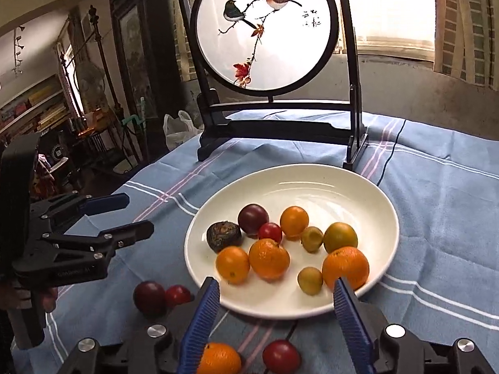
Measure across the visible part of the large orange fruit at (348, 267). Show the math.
Actual span ≈ 4.5 cm
Edge pixels: (321, 268), (369, 267)
Span in the image = √((369 - 321)² + (268 - 267)²) = 48 px
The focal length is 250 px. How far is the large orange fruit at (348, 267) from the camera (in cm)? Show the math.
Depth = focal length × actual span / span in the image = 250 × 4.5 / 48 = 23.4 cm
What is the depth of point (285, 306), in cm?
23.5
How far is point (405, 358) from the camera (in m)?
0.06
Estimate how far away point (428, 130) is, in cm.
49.9
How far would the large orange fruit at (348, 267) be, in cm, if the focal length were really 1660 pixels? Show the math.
Depth = focal length × actual span / span in the image = 1660 × 4.5 / 48 = 155.6 cm
